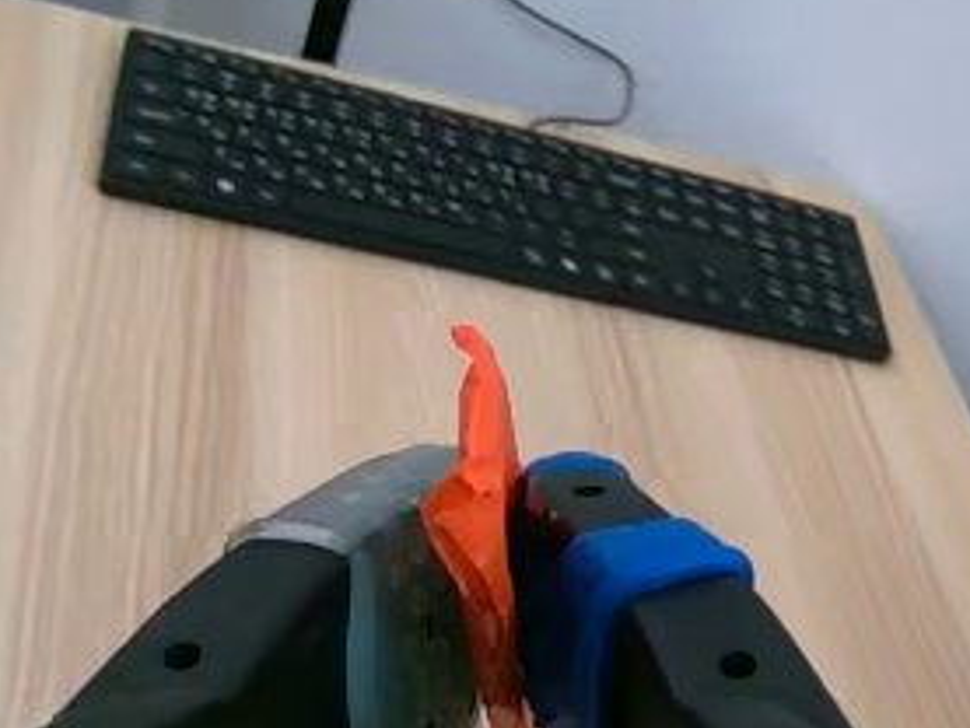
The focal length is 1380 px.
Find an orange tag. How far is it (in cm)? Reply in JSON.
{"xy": [467, 505], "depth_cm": 11.6}
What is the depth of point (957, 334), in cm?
87.9
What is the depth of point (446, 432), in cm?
59.3
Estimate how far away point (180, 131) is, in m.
0.635
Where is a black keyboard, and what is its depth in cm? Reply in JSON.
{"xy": [236, 138], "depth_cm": 64.8}
